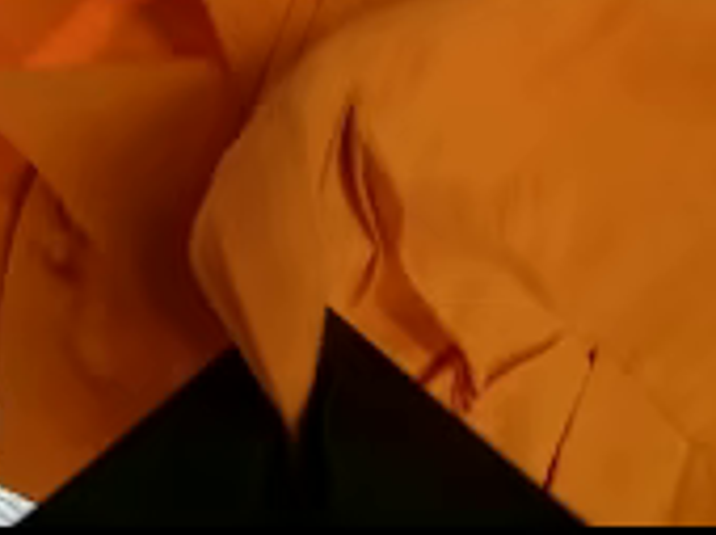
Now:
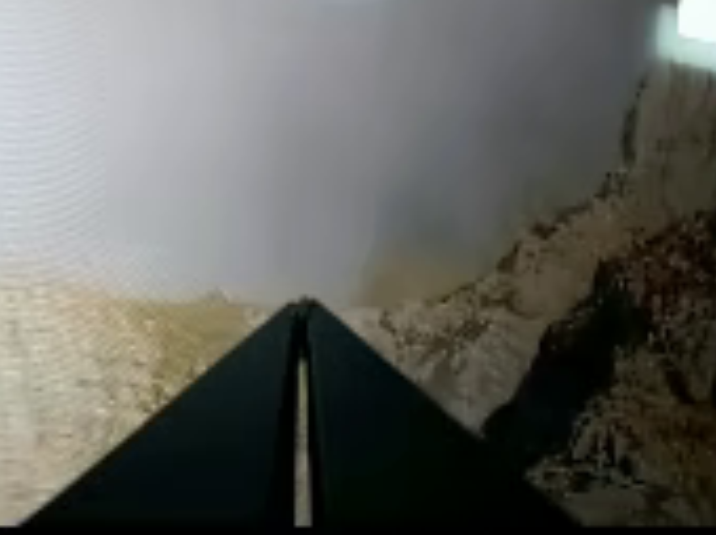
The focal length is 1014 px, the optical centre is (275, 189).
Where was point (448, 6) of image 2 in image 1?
out of view
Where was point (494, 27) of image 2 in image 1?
out of view
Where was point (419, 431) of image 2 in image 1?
on the gripper
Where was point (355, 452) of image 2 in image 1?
on the gripper
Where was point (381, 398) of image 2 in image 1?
on the gripper
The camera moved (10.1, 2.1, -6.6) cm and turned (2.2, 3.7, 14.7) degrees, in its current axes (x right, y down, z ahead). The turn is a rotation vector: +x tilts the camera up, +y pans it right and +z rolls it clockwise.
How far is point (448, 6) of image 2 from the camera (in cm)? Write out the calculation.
Same point in image 1: out of view, so can't triangulate
Depth by eye ≈ 38.3 cm
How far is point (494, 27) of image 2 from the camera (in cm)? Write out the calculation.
Same point in image 1: out of view, so can't triangulate
Depth by eye ≈ 39.4 cm
